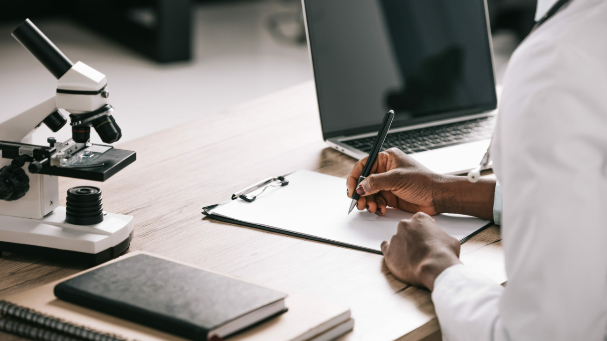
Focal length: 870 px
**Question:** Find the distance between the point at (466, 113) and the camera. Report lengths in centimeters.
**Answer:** The depth is 134.3 cm.

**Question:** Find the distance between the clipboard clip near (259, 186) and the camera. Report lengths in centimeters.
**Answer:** The depth is 109.4 cm.

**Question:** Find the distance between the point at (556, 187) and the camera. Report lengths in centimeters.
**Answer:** The depth is 75.9 cm.

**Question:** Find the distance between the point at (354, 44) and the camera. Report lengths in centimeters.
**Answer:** The depth is 125.6 cm.

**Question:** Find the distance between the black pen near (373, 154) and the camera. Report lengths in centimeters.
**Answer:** The depth is 105.7 cm.

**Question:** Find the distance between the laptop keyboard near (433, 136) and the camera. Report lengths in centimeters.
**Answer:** The depth is 125.9 cm.

